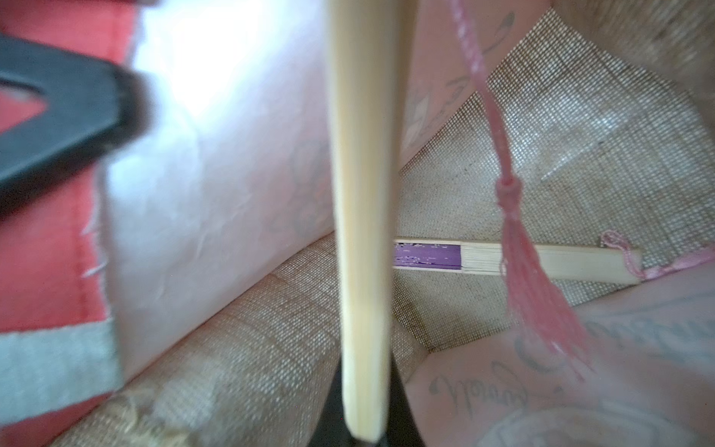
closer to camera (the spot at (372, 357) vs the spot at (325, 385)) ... The spot at (372, 357).
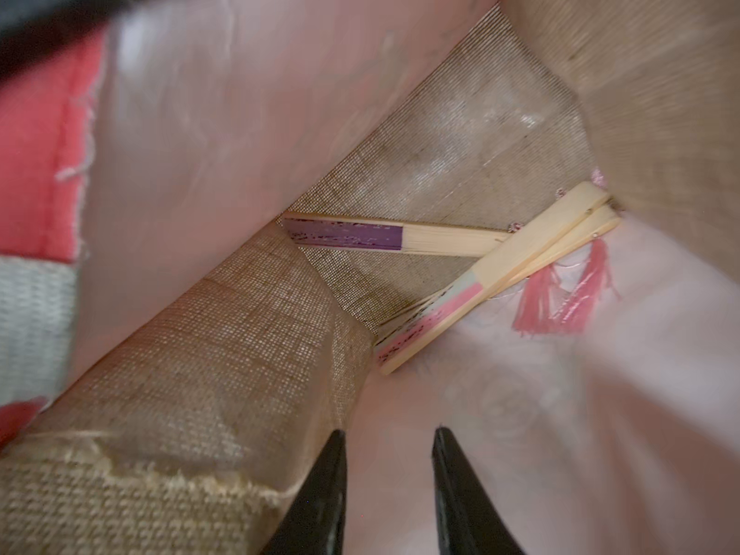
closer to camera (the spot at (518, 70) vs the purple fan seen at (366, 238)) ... The spot at (518, 70).
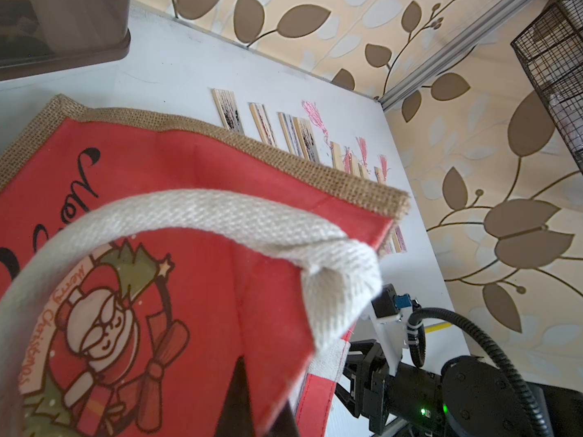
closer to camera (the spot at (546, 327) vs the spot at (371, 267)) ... The spot at (371, 267).
